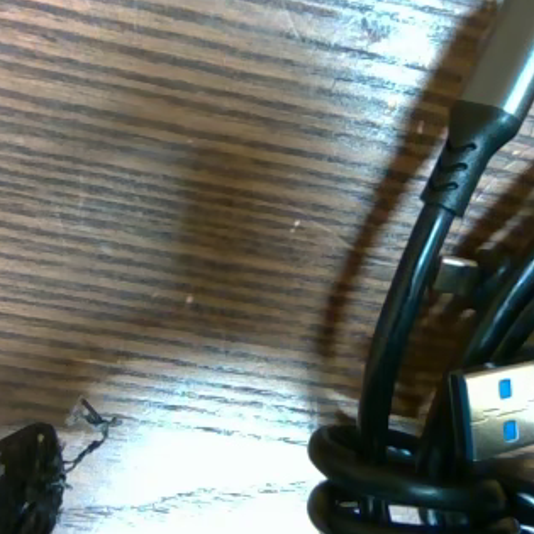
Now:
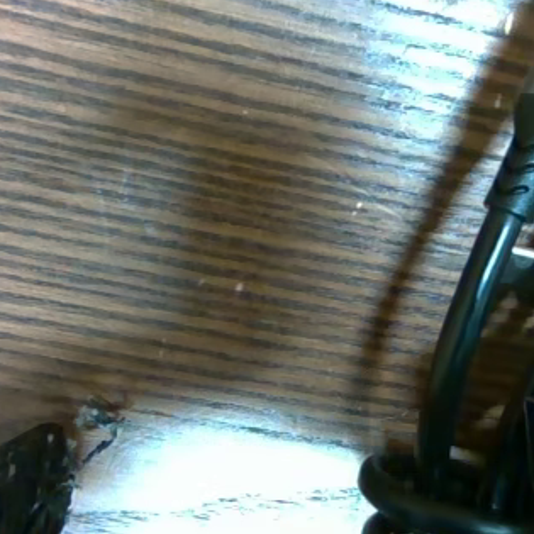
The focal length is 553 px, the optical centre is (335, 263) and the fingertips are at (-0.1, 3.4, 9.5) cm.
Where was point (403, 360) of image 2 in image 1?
[343, 363]
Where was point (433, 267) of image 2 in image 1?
[367, 278]
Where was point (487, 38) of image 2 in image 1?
[409, 71]
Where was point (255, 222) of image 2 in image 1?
[202, 241]
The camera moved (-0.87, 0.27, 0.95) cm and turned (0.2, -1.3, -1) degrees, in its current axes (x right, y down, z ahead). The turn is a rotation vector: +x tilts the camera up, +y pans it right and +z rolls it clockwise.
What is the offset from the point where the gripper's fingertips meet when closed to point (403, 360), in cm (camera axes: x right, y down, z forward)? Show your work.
Same point in image 1: (343, 363)
Lens distortion: small
Without the rotation = (343, 363) rotated by (-0.2, 1.3, 1) degrees = (354, 365)
Parallax in x = 354 - 403 = -49 px
Pixels from centre = 354 - 335 = 19 px
Depth = (focal length × move right - pixels from centre × move ahead) / parallax = (553 × (-0.87) - 19 × 0.95) / (-49) = (-481.11 - 18.05) / (-49) = -499.16 / (-49) = 10.2 cm
Right of the camera = (x - centre x) × depth / focal length = (403 - 335) × 10.2 / 553 = 1.3 cm
Down from the camera = (y - centre y) × depth / focal length = (360 - 263) × 10.2 / 553 = 1.8 cm
From the fingertips = (right, down, depth) - fingertips = (1.3, 1.8, 10.2) - (-0.1, 3.4, 9.5) = (1.4, -1.6, 0.7) cm
Between the fingers? maybe
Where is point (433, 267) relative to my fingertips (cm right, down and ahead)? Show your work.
Same point in image 1: (367, 278)
Lens distortion: small
Without the rotation = (367, 278) rotated by (-0.2, 1.3, 1) degrees = (379, 281)
Parallax in x = 379 - 433 = -54 px
Pixels from centre = 379 - 335 = 44 px
Depth = (focal length × move right - pixels from centre × move ahead) / parallax = (553 × (-0.87) - 44 × 0.95) / (-54) = (-481.11 - 41.8) / (-54) = -522.91 / (-54) = 9.7 cm
Right of the camera = (x - centre x) × depth / focal length = (433 - 335) × 9.7 / 553 = 1.7 cm
Down from the camera = (y - centre y) × depth / focal length = (267 - 263) × 9.7 / 553 = 0.1 cm
From the fingertips = (right, down, depth) - fingertips = (1.7, 0.1, 9.7) - (-0.1, 3.4, 9.5) = (1.8, -3.3, 0.2) cm
Between the fingers? no
